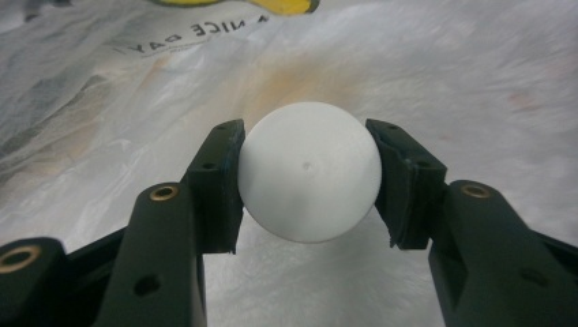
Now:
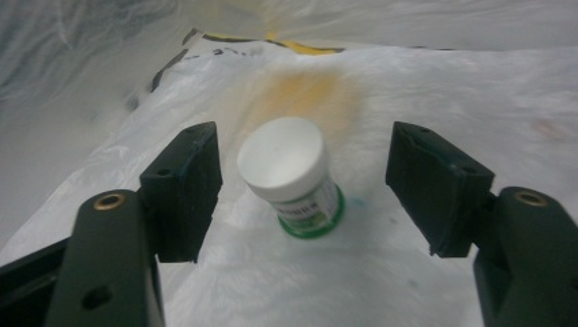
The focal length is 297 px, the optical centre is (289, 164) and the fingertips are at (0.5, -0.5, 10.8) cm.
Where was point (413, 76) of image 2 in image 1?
[399, 61]
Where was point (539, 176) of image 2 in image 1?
[518, 144]
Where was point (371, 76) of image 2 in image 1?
[359, 64]
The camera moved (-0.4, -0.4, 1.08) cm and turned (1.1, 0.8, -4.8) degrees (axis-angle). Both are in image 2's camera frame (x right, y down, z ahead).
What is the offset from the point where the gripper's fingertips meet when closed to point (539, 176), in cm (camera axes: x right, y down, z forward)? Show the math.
Match in image 1: (518, 144)
Lens distortion: small
With the camera's turn undone = (518, 144) rotated by (-1.1, -0.8, 4.8) degrees = (512, 169)
Disparity in x = 512 - 539 = -27 px
Pixels from centre = 512 - 289 = 223 px
Depth = (focal length · move right - pixels from centre · move ahead) / disparity = (297 · (-0.4) - 223 · 1.08) / (-27) = (-118.8 - 240.84) / (-27) = -359.64 / (-27) = 13.3 cm
Right of the camera = (x - centre x) · depth / focal length = (539 - 289) · 13.3 / 297 = 11.2 cm
Down from the camera = (y - centre y) · depth / focal length = (176 - 164) · 13.3 / 297 = 0.5 cm
Offset = (right, down, depth) - fingertips = (11.2, 0.5, 13.3) - (0.5, -0.5, 10.8) = (10.7, 1.0, 2.5) cm
Between the fingers? no
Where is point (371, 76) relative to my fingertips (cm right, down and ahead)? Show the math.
Match in image 1: (359, 64)
Lens distortion: small
With the camera's turn undone = (359, 64) rotated by (-1.1, -0.8, 4.8) degrees = (362, 77)
Disparity in x = 362 - 371 = -9 px, too small to triangulate
Estimated depth ≈ 22.1 cm
Right of the camera = (x - centre x) · depth / focal length = (371 - 289) · 22.1 / 297 = 6.1 cm
Down from the camera = (y - centre y) · depth / focal length = (76 - 164) · 22.1 / 297 = -6.5 cm
Offset = (right, down, depth) - fingertips = (6.1, -6.5, 22.1) - (0.5, -0.5, 10.8) = (5.6, -6.0, 11.3) cm
Between the fingers? no
